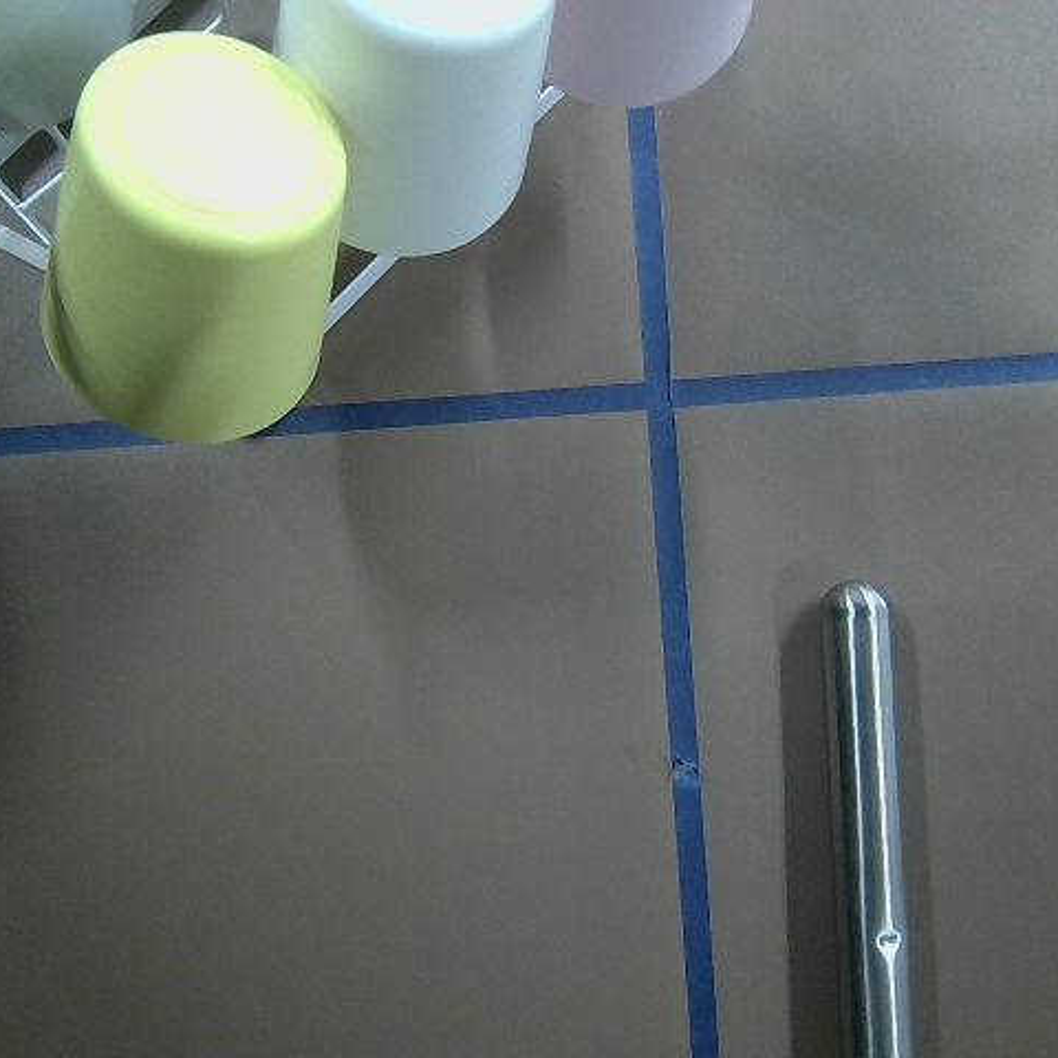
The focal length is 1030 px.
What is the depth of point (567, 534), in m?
0.365
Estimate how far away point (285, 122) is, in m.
0.225
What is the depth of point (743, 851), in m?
0.362
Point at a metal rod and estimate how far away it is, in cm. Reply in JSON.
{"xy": [858, 611], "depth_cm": 34.5}
